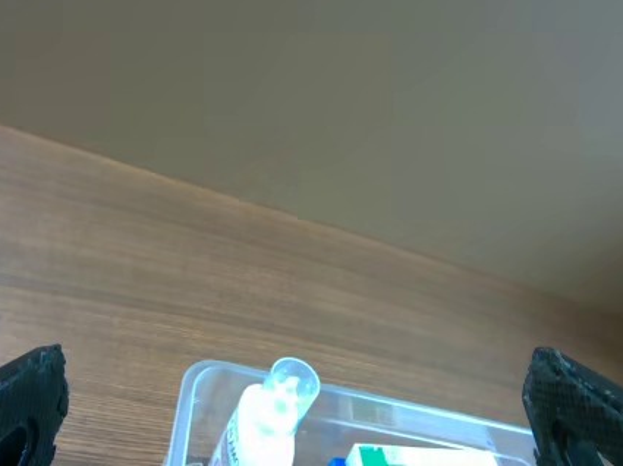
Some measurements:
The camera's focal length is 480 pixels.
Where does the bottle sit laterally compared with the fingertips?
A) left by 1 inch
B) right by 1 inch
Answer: A
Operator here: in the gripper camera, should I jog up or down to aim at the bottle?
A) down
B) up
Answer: A
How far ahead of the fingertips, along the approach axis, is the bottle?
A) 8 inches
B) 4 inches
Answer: B
